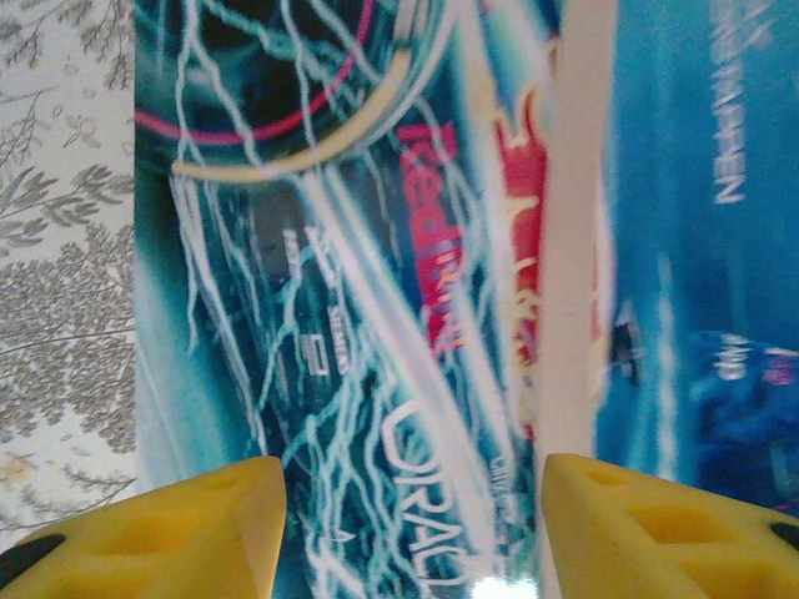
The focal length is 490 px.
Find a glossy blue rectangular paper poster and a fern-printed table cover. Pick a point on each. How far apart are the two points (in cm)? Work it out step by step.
Glossy blue rectangular paper poster: pixel (342, 155), depth ≈ 21.7 cm
Fern-printed table cover: pixel (65, 49), depth ≈ 23.1 cm
Gap across the image ≈ 14.6 cm
Depth gap = 23.1 - 21.7 = 1.4 cm
Straight-line distance = √(gap across the image² + depth gap²) = √(14.6² + 1.4²) = 14.7 cm
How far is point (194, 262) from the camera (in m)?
0.22
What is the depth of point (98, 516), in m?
0.07
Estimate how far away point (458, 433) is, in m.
0.21
